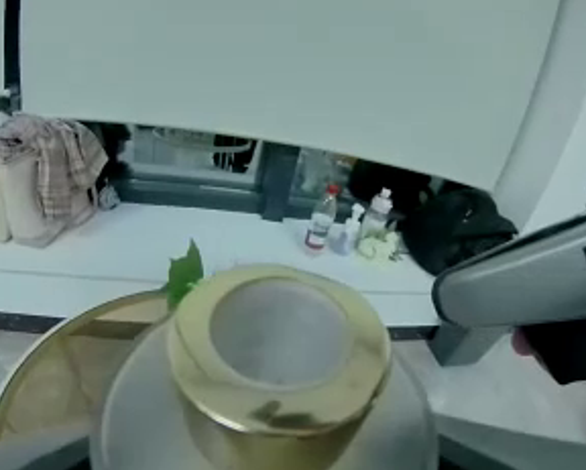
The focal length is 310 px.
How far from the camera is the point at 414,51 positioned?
88.6 cm

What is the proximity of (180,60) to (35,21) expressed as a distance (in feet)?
1.407

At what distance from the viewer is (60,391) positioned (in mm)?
410

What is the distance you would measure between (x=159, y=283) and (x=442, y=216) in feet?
3.200

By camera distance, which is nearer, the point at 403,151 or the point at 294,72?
the point at 294,72

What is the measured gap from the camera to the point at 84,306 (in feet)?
2.723

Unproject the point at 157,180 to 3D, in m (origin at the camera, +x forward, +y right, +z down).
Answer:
(1.083, -0.501, -0.213)

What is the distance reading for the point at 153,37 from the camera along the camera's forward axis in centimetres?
70.8

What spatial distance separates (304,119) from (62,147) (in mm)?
692

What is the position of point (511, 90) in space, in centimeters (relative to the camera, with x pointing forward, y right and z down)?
(102.3, 83.9, -56.3)

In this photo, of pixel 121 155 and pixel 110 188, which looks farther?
pixel 121 155

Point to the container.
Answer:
(271, 359)

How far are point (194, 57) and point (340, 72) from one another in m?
0.420

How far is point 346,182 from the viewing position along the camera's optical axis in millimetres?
1517

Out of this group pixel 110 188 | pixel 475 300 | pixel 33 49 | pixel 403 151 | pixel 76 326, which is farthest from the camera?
pixel 403 151

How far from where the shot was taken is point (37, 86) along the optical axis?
0.671 metres

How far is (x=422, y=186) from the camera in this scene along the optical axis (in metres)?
1.360

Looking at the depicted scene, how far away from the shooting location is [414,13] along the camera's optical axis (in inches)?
32.48
